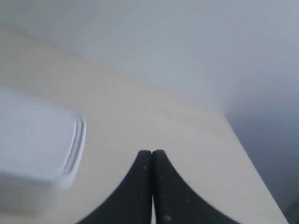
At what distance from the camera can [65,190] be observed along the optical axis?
322 millimetres

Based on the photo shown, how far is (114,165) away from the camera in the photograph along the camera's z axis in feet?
1.309

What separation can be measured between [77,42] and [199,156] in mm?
444

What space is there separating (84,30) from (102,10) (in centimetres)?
7.3

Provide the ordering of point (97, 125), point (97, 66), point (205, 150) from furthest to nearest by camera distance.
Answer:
1. point (97, 66)
2. point (205, 150)
3. point (97, 125)

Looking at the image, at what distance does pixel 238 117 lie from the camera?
0.809 metres

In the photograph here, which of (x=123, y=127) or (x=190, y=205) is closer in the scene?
(x=190, y=205)

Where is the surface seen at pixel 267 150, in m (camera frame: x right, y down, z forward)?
(0.459, 0.181, 0.900)

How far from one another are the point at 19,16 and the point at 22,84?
9.78 inches

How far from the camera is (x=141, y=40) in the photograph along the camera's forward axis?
64.8 cm

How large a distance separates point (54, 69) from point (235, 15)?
1.591 feet

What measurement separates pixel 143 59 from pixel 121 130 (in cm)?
27.1

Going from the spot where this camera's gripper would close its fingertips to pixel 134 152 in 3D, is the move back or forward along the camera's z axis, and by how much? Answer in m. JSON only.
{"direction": "forward", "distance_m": 0.326}

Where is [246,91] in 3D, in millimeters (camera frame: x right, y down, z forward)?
(316, -38, 751)

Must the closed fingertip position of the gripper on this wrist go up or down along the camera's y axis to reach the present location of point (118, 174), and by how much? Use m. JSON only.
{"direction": "down", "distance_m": 0.085}

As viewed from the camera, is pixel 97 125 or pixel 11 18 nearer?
pixel 97 125

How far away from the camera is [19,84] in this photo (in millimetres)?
462

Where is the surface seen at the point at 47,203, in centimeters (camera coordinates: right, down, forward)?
(-13.0, 12.8, 29.7)

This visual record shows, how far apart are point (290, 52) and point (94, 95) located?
57.3 centimetres

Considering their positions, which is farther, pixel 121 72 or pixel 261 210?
pixel 121 72

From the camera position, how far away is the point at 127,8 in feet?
1.965

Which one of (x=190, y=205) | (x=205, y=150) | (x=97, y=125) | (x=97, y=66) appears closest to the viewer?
(x=190, y=205)

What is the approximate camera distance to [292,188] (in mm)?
1035

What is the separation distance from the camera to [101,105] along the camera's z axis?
0.527m

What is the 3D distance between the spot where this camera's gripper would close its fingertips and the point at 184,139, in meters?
0.455

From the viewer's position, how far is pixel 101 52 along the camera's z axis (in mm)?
663

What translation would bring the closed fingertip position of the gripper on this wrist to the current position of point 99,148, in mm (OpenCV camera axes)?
(-91, 48, 295)
